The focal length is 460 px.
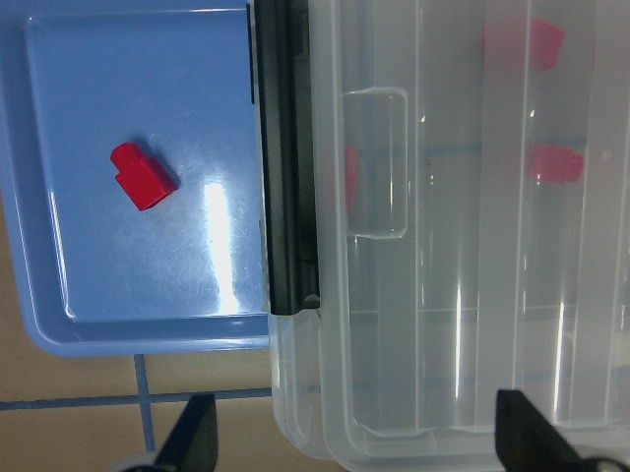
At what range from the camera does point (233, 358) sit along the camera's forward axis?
455 mm

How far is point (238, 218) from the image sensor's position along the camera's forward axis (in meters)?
0.428

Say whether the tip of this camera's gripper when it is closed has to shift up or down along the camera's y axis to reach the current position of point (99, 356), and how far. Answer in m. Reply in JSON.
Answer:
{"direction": "down", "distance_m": 0.060}

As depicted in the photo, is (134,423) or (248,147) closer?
(248,147)

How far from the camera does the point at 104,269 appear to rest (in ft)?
1.424

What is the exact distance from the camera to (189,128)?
41.1cm

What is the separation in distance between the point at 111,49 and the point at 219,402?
1.141ft

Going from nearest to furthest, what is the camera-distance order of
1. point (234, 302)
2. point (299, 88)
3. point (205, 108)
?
point (299, 88)
point (205, 108)
point (234, 302)

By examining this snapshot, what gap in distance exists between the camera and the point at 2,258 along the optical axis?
429 mm

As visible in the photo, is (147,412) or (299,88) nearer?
(299,88)

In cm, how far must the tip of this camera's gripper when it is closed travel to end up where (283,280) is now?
10.9

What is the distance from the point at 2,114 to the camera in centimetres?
38.0

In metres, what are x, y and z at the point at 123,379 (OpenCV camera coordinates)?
(-0.194, 0.142, 0.457)

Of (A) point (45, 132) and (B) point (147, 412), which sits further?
(B) point (147, 412)

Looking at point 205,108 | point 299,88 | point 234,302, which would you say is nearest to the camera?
point 299,88

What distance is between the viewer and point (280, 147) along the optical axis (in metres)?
0.245

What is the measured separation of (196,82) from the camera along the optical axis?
40.4 cm

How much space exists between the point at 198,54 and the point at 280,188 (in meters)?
0.217

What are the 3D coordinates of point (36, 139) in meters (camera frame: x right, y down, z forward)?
(-0.251, -0.089, 0.407)

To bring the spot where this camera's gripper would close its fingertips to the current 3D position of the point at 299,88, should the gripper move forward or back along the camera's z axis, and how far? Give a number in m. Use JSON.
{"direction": "forward", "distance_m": 0.084}

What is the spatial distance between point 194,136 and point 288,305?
22.2cm

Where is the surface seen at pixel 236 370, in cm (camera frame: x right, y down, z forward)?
(-8.1, 13.3, 45.8)

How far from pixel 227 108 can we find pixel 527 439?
360 millimetres

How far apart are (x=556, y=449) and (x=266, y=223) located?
179mm

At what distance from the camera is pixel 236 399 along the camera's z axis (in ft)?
1.522

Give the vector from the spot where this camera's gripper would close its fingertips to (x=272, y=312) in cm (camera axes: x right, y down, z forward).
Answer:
(-3.9, -1.5, 10.2)

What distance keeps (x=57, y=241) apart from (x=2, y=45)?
0.563 ft
